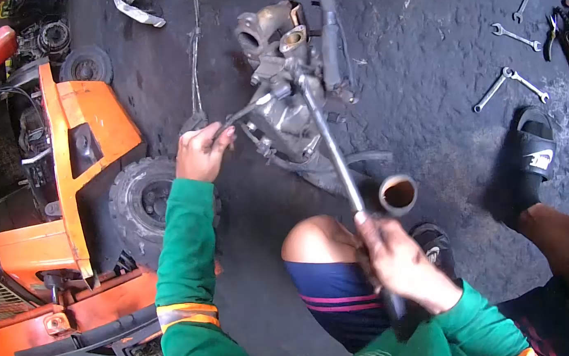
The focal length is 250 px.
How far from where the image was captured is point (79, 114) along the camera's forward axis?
1010 millimetres

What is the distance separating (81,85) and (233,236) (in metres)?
1.220

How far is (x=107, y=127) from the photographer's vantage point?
1013mm

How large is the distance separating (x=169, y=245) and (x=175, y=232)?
0.081 ft

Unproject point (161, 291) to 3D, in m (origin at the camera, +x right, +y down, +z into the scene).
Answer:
(-0.201, 0.189, 0.351)

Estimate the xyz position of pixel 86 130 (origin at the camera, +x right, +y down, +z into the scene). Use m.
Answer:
(-0.978, -0.213, 0.951)

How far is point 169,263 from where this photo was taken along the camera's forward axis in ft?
1.194

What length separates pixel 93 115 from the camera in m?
1.028

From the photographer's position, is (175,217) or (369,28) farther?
(369,28)

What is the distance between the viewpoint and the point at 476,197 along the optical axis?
0.515m

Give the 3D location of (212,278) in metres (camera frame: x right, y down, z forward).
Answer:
(-0.125, 0.177, 0.406)

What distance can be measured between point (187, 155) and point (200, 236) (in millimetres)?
132

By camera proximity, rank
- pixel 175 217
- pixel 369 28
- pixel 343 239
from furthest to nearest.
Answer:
pixel 369 28, pixel 343 239, pixel 175 217

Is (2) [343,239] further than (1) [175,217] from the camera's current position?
Yes

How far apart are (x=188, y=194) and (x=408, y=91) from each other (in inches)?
20.22

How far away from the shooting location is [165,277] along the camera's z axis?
35.6 centimetres

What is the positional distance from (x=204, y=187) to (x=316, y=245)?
0.679 ft

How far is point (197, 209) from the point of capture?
0.394 meters

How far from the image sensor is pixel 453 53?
0.420 m

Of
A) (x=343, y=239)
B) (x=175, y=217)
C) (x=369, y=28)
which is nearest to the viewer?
(x=175, y=217)

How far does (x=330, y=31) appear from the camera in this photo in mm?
331

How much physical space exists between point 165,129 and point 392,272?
1.214 metres
